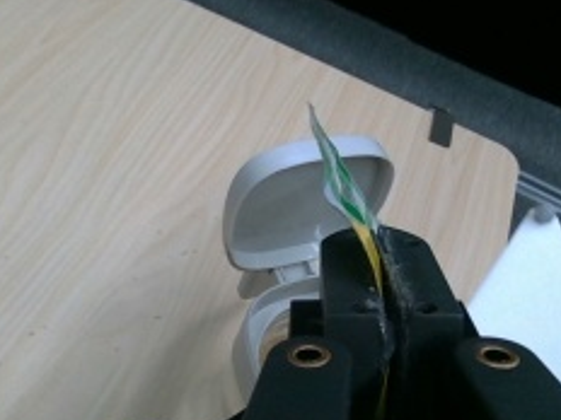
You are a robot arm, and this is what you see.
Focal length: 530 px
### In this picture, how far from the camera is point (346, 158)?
I'd estimate 209 mm.

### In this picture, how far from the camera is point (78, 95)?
I'd estimate 438 mm.

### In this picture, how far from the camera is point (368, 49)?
I'd estimate 1604 mm.

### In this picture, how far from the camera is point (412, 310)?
I'd estimate 79 mm.

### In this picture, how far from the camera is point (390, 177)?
I'd estimate 231 mm.

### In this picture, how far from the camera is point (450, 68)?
I'd estimate 1645 mm.

